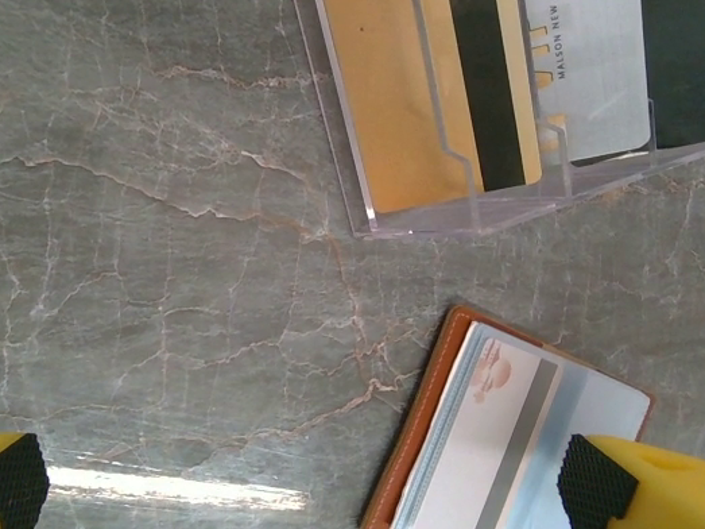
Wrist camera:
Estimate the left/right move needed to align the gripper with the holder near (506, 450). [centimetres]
Roughly 9.0 cm to the right for the holder near (506, 450).
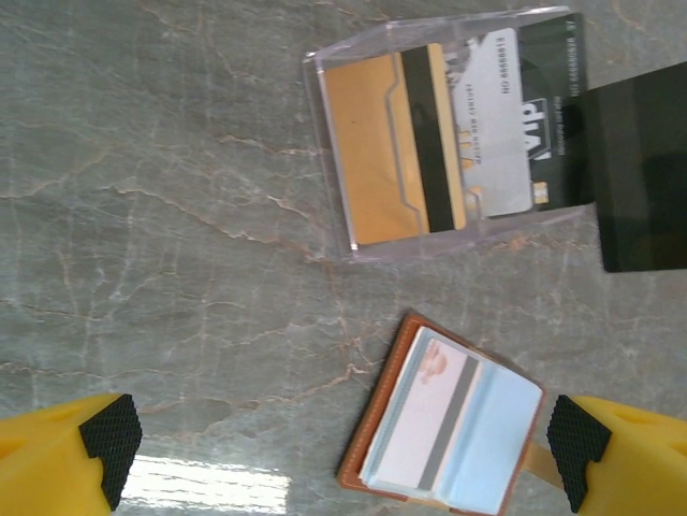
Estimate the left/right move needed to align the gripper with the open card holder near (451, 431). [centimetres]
Roughly 6.8 cm to the right for the open card holder near (451, 431).
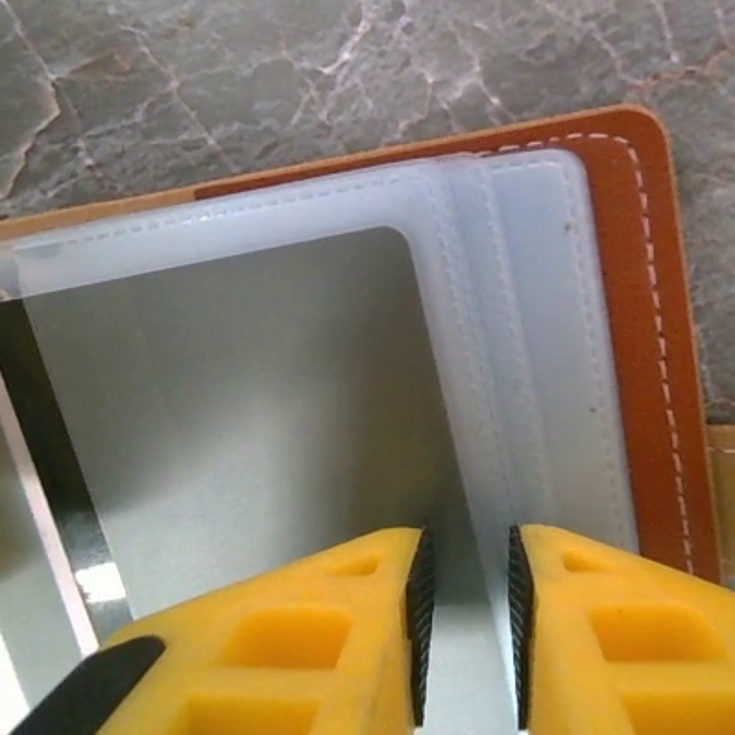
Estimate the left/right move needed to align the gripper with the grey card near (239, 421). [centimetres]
Roughly 3.0 cm to the left for the grey card near (239, 421).
